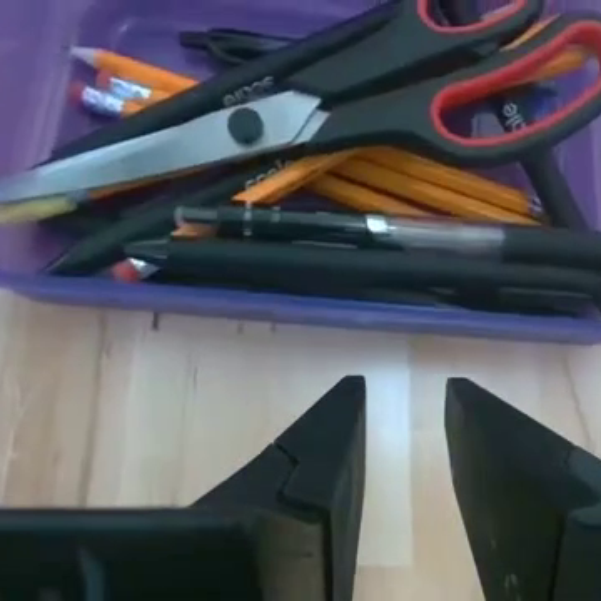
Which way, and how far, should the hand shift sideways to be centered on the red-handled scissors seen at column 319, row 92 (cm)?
Left 2.2 cm
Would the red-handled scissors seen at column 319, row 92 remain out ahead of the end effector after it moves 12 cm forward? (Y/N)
N
